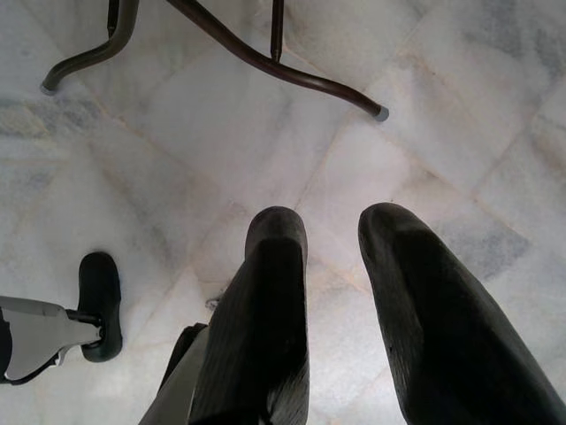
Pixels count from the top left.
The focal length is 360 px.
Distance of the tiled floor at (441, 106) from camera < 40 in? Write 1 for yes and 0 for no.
1
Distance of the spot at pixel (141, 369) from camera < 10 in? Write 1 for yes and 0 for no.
0
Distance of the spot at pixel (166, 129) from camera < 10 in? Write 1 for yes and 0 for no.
0
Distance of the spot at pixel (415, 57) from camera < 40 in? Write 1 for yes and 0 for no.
1
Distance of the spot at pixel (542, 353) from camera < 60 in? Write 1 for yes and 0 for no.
1
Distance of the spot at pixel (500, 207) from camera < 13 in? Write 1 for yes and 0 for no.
0
